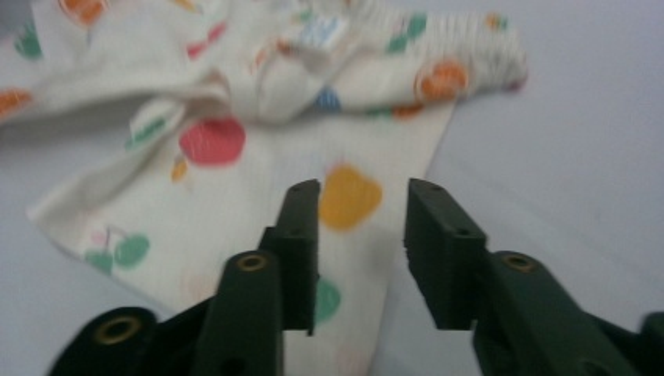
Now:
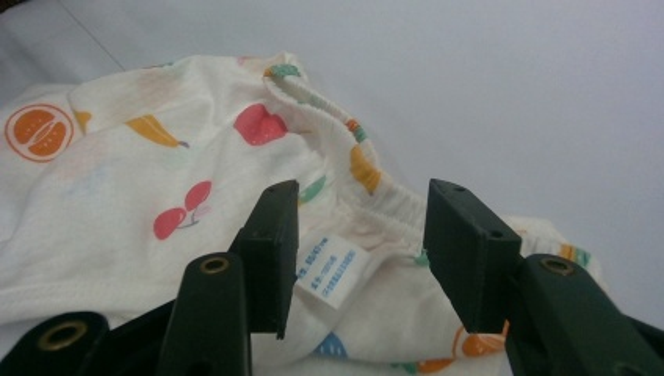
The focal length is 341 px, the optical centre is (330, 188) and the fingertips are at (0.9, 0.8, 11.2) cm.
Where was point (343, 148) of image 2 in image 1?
out of view
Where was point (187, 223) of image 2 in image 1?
[211, 45]
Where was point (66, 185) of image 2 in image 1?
[120, 19]
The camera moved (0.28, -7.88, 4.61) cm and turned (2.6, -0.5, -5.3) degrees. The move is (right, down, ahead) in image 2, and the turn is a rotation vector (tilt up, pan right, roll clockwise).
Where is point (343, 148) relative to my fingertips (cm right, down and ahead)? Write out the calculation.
Same point in image 1: out of view, so can't triangulate
Depth ~ 14.8 cm
Right of the camera = (x - centre x) * depth / focal length = (343 - 330) * 14.8 / 341 = 0.6 cm
Down from the camera = (y - centre y) * depth / focal length = (148 - 188) * 14.8 / 341 = -1.7 cm
Offset = (right, down, depth) - fingertips = (0.6, -1.7, 14.8) - (0.9, 0.8, 11.2) = (-0.3, -2.5, 3.6) cm
If I closed now, would that point be between the fingertips? no
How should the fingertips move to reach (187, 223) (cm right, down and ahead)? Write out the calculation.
Same point in image 1: (211, 45)
Lens distortion: small
With the camera's turn undone = (211, 45) rotated by (-2.6, 0.5, 5.3) degrees = (229, 53)
Disparity in y = 53 - 223 = -170 px
Pixels from centre = 53 - 188 = -135 px
Depth = (focal length * move down - pixels from centre * move ahead) / disparity = (341 * (-7.88) - (-135) * 4.61) / (-170) = (-2687.08 - (-622.35)) / (-170) = -2064.73 / (-170) = 12.1 cm
Right of the camera = (x - centre x) * depth / focal length = (187 - 330) * 12.1 / 341 = -5.1 cm
Down from the camera = (y - centre y) * depth / focal length = (223 - 188) * 12.1 / 341 = 1.2 cm
Offset = (right, down, depth) - fingertips = (-5.1, 1.2, 12.1) - (0.9, 0.8, 11.2) = (-6.0, 0.4, 0.9) cm
If I closed now, would that point be between the fingertips? no
